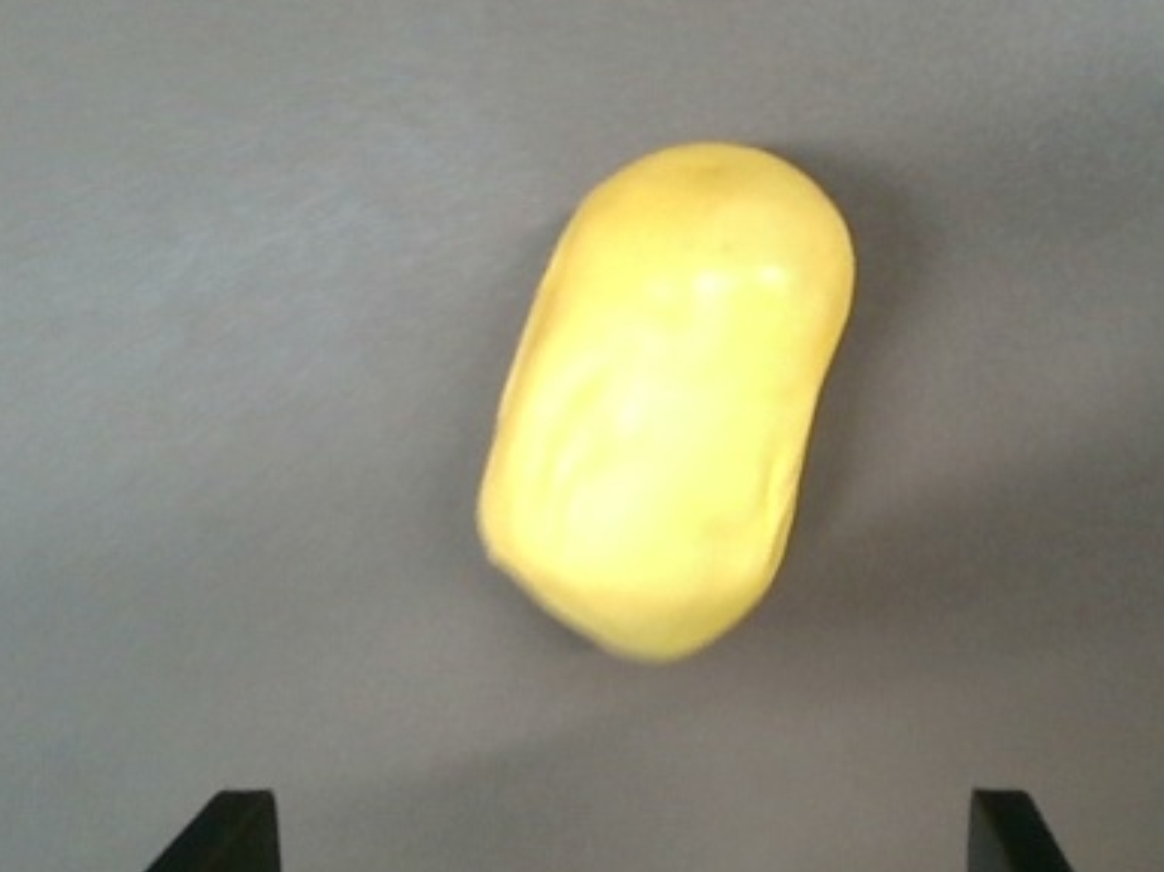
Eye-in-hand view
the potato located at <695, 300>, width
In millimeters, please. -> About 56 millimeters across.
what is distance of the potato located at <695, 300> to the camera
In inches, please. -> 8.0 inches from the camera.
